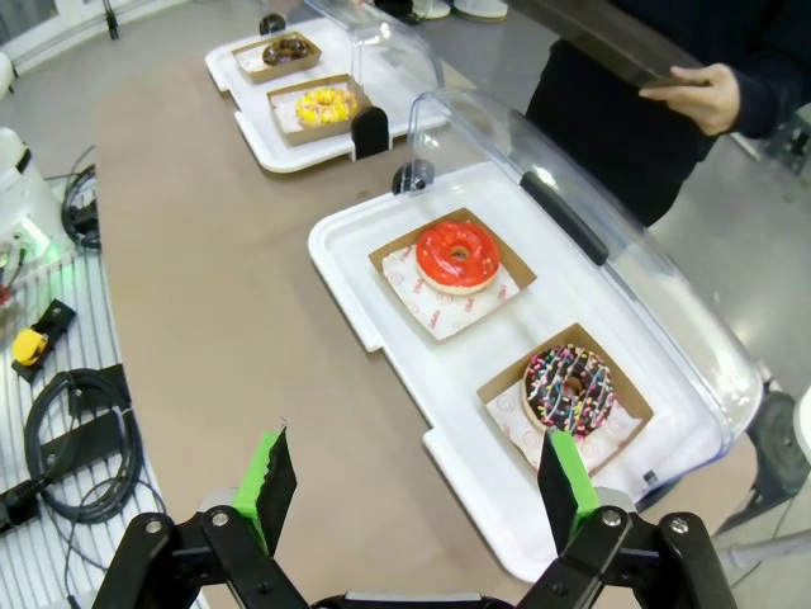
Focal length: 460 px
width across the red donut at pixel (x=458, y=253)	91 millimetres
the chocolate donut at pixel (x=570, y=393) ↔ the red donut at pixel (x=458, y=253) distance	196 millimetres
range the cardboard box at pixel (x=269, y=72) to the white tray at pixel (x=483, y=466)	717 millimetres
